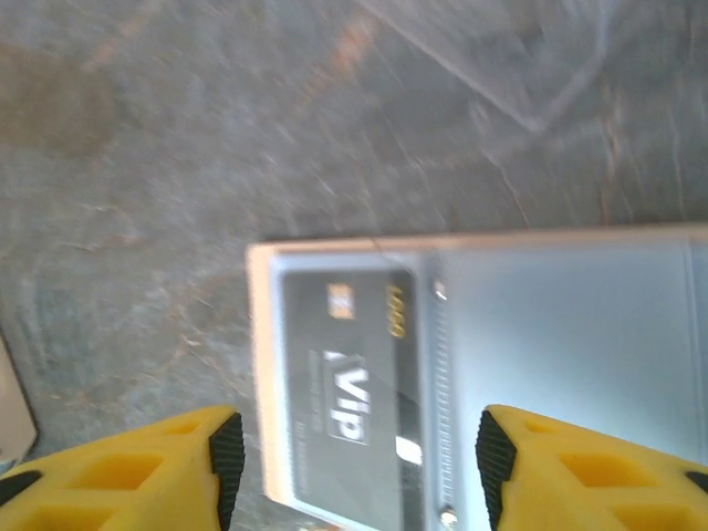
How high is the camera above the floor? about 5 inches
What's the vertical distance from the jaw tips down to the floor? about 2 inches
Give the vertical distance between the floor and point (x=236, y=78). about 0 inches
